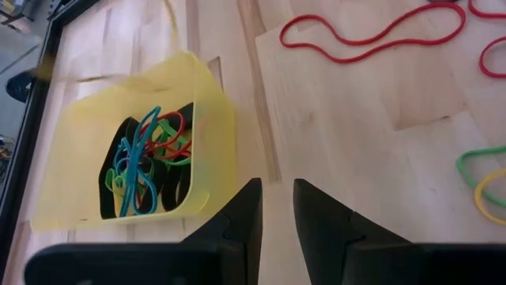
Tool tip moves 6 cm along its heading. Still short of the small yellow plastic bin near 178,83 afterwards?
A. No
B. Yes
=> B. Yes
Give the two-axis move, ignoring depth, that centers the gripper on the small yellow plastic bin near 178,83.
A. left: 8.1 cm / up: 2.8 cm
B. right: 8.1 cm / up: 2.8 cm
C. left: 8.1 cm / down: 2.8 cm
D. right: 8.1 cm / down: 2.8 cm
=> A. left: 8.1 cm / up: 2.8 cm
